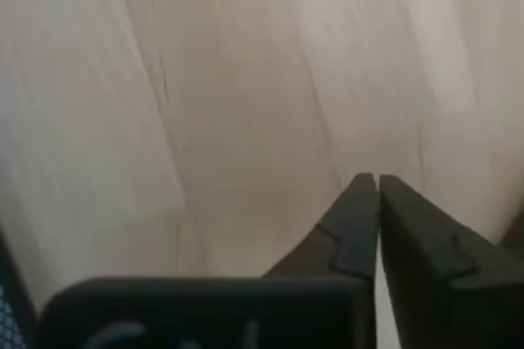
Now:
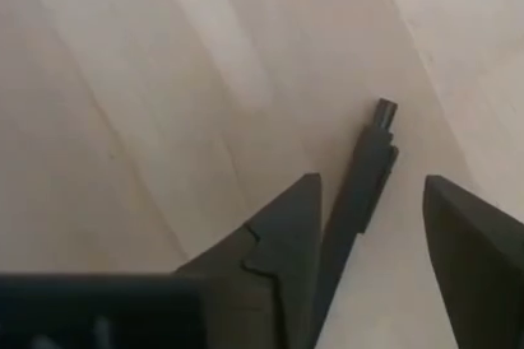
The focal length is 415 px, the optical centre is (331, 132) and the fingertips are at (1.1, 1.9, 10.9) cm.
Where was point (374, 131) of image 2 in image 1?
out of view
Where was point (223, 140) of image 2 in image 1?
[416, 138]
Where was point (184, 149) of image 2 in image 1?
[378, 139]
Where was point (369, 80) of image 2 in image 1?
out of view
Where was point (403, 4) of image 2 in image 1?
out of view
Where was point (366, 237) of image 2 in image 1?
out of view
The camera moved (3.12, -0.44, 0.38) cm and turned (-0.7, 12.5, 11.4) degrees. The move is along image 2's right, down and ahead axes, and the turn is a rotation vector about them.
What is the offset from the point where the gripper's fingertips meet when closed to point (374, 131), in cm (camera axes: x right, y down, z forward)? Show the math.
In image 1: out of view, so can't triangulate
Depth by eye ~ 13.1 cm
Right of the camera = (x - centre x) * depth / focal length = (374 - 331) * 13.1 / 415 = 1.4 cm
Down from the camera = (y - centre y) * depth / focal length = (131 - 132) * 13.1 / 415 = 0.0 cm
From the fingertips = (right, down, depth) - fingertips = (1.4, 0.0, 13.1) - (1.1, 1.9, 10.9) = (0.3, -1.9, 2.2) cm
Would closing now pinch that exact spot? no
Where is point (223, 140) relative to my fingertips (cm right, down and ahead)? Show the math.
In image 1: (416, 138)
Lens distortion: small
With the camera's turn undone = (416, 138) rotated by (0.7, -12.5, -11.4) degrees = (324, 125)
Parallax in x = 324 - 223 = 101 px
Pixels from centre = 324 - 331 = -7 px
Depth = (focal length * move right - pixels from centre * move ahead) / parallax = (415 * 3.12 - (-7) * 0.38) / 101 = (1294.8 - (-2.66)) / 101 = 1297.46 / 101 = 12.8 cm
Right of the camera = (x - centre x) * depth / focal length = (223 - 331) * 12.8 / 415 = -3.3 cm
Down from the camera = (y - centre y) * depth / focal length = (140 - 132) * 12.8 / 415 = 0.2 cm
From the fingertips = (right, down, depth) - fingertips = (-3.3, 0.2, 12.8) - (1.1, 1.9, 10.9) = (-4.4, -1.7, 1.9) cm
Would closing now pinch that exact spot? no
